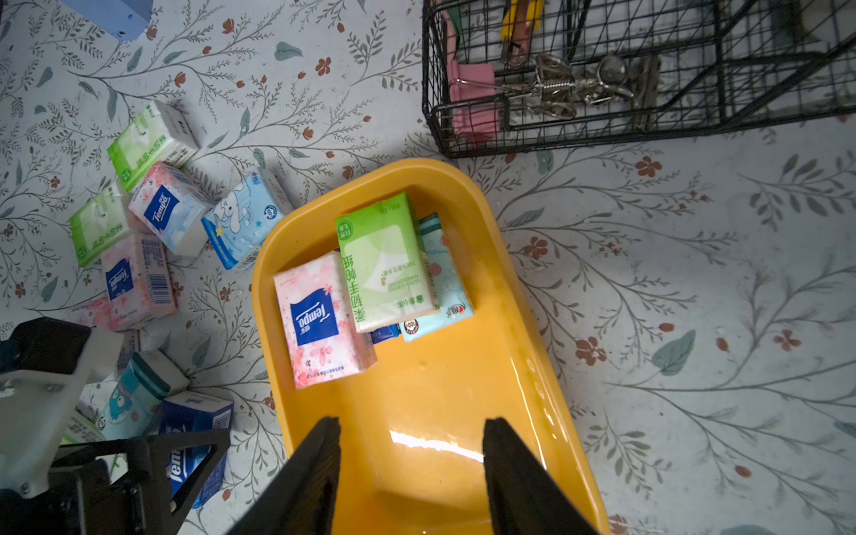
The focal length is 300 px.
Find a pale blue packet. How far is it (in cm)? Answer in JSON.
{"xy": [245, 216], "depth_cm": 26.3}
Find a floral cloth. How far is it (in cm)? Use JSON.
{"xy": [682, 249], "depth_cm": 20.7}
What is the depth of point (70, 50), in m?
0.39
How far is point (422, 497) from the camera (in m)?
0.23
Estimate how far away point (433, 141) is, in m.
0.26
